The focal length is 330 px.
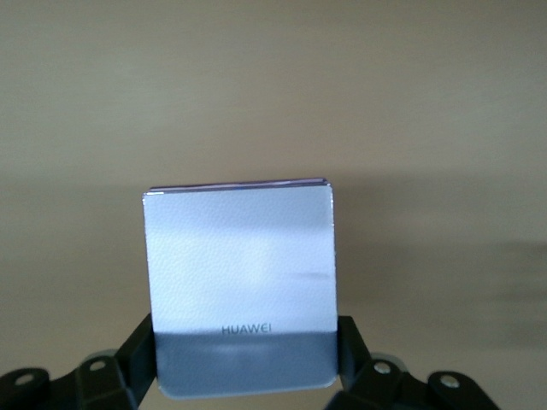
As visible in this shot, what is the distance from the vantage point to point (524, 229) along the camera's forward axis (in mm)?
282

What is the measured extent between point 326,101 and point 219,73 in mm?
87

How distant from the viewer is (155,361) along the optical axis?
0.141m

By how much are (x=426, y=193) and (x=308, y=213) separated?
0.181 metres

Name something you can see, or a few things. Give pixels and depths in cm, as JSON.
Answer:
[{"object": "phone", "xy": [243, 290], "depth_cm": 13.2}]

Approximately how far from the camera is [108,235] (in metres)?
0.275

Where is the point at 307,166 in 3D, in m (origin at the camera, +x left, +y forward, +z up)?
(-0.026, 0.269, 0.033)

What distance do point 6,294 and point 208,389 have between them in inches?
9.99

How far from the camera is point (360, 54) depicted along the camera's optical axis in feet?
0.835

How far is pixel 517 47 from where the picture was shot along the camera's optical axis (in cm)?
25.6

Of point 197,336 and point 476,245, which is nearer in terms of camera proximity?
point 197,336

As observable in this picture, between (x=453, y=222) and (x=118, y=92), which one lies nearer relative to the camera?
(x=118, y=92)

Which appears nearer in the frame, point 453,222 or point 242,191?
point 242,191

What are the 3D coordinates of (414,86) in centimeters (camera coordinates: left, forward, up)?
(-11.0, 26.0, 9.5)

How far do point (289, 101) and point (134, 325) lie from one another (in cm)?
23.4

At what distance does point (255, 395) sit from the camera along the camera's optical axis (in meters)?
0.305

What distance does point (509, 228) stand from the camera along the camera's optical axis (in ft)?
0.924

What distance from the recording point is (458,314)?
295 millimetres
